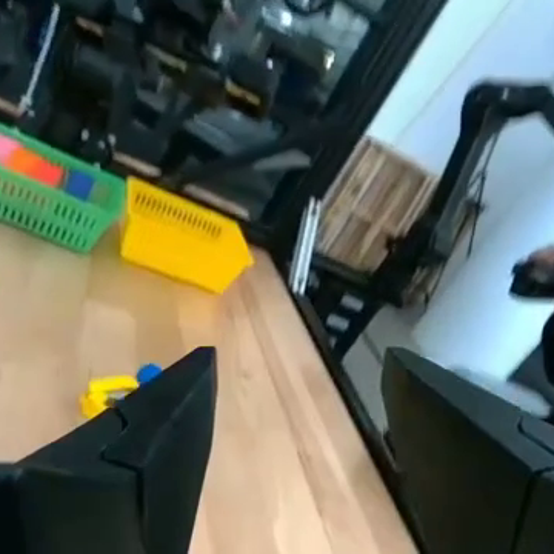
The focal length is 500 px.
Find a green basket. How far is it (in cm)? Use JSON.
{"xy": [3, 194], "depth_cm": 45.9}
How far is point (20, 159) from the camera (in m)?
0.476
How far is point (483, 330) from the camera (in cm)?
280.4
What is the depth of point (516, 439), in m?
0.065
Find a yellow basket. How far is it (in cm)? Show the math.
Position in the image: (183, 240)
Endpoints: (127, 217), (246, 268)
Apparent size = √((246 − 127)² + (268 − 217)²) = 129 px
Physical size ≈ 14.2 cm
Depth = focal length × physical size ÷ apparent size = 500 × 14.2 ÷ 129 = 55.0 cm
